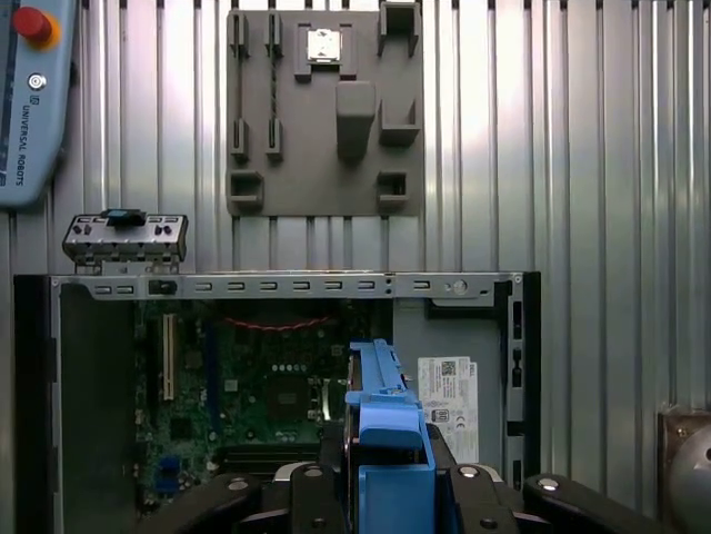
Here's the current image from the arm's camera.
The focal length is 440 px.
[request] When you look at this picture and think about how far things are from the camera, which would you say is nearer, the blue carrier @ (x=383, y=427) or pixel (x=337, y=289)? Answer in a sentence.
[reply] I'd say the blue carrier @ (x=383, y=427).
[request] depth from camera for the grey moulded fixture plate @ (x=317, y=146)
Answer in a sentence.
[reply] The depth is 46 cm.
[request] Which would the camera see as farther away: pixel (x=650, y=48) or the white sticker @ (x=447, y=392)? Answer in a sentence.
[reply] Pixel (x=650, y=48) is the farther one.
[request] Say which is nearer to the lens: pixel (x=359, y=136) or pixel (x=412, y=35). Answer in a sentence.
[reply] That's pixel (x=359, y=136).
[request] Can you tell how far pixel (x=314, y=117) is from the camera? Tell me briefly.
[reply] 46 cm.
